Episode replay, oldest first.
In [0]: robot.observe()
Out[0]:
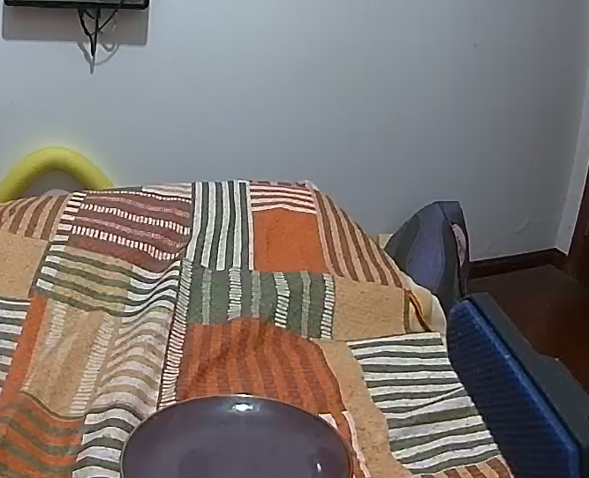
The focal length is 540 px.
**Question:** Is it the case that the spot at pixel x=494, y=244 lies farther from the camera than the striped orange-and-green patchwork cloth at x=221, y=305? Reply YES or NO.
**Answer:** YES.

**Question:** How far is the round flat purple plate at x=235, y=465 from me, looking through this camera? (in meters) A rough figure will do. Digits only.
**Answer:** 0.45

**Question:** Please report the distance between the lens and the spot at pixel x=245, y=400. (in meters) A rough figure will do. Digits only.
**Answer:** 0.52

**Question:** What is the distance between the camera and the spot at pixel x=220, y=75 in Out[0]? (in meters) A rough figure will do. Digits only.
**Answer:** 1.52

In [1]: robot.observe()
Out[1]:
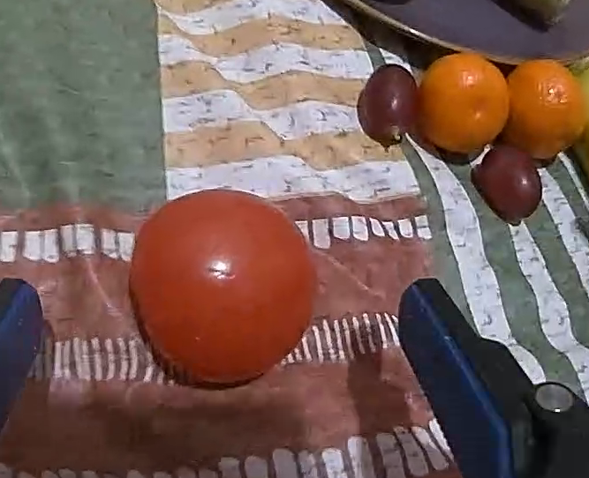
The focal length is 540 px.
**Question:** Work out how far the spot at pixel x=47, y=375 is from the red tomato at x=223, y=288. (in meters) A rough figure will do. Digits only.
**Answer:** 0.06

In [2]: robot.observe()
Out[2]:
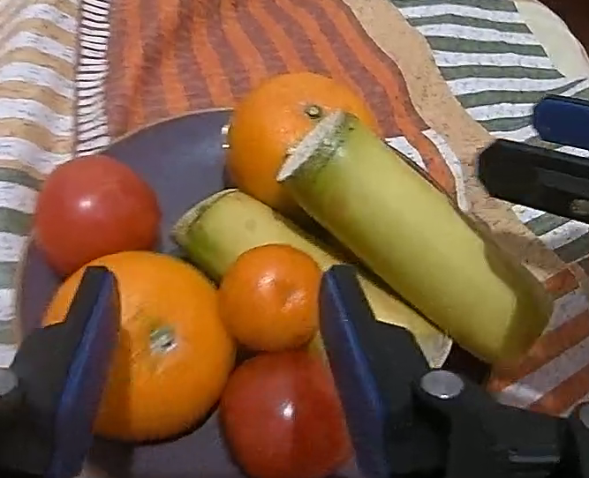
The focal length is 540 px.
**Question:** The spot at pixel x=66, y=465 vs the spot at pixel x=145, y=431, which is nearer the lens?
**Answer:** spot at pixel x=66, y=465

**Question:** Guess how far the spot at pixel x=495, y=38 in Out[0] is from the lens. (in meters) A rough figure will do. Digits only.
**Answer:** 1.82

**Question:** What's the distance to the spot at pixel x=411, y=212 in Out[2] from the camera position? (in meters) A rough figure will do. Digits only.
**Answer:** 0.18

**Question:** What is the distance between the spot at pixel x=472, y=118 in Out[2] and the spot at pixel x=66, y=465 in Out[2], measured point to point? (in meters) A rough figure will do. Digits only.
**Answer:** 0.29

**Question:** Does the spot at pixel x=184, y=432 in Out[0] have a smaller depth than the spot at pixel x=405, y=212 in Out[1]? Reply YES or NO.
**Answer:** NO.

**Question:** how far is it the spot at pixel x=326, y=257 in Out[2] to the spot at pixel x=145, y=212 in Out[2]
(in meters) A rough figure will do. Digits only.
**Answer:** 0.07

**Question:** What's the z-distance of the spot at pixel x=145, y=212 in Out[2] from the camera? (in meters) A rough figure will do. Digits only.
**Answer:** 0.20

